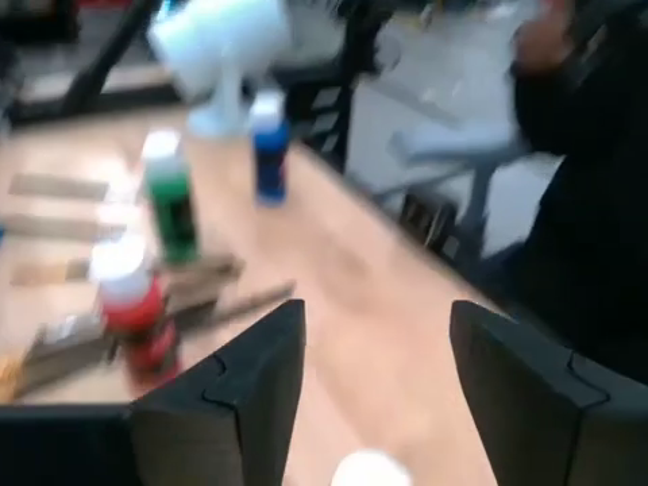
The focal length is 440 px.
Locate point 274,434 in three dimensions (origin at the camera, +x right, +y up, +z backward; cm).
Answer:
(-0.9, -3.5, -7.9)

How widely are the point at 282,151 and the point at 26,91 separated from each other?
43.9 centimetres

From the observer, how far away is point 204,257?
38.1cm

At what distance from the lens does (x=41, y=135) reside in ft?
1.811

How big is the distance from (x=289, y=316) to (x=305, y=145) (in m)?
0.487

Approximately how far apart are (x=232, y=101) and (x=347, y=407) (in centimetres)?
40.4

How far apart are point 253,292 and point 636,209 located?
529 millimetres

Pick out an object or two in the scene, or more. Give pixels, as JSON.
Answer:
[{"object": "white cap", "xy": [371, 471]}]

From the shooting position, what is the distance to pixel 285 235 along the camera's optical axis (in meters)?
0.410

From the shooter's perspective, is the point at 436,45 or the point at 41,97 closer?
the point at 41,97

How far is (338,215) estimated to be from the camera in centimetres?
44.0

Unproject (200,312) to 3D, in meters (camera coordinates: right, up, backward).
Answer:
(-0.092, -0.052, -0.330)

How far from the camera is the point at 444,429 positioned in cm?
26.0

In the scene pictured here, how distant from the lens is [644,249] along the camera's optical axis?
569mm

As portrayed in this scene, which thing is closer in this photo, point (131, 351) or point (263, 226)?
point (131, 351)

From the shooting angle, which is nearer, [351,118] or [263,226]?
[263,226]

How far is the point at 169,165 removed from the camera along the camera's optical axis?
32.9cm

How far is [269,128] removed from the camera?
1.328ft
